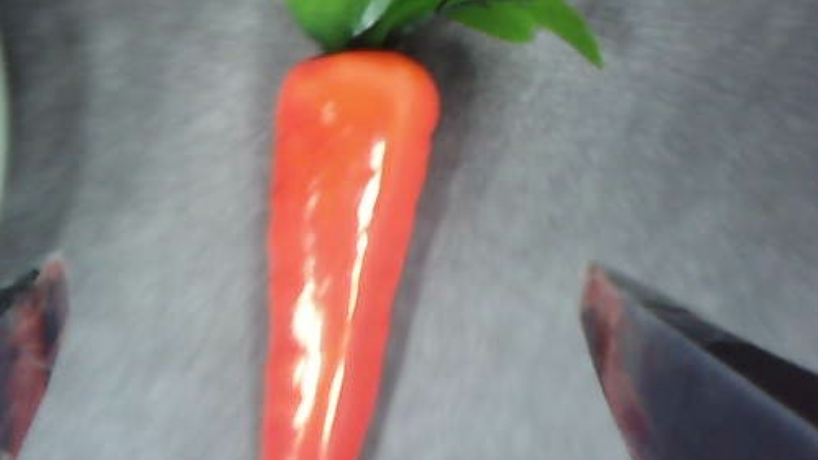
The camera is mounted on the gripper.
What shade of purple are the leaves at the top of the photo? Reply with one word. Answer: Green
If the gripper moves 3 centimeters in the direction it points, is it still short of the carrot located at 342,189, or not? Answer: Yes.
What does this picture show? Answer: A shiny orange-red toy carrot with green leaves lies on a grey surface between the two tips of a gripper.
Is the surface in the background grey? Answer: Yes, the surface is grey.
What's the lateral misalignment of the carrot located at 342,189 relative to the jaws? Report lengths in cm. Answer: Right: 0.4 centimeters.
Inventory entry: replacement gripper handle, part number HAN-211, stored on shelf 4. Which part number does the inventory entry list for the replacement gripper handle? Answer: Part number HAN-211
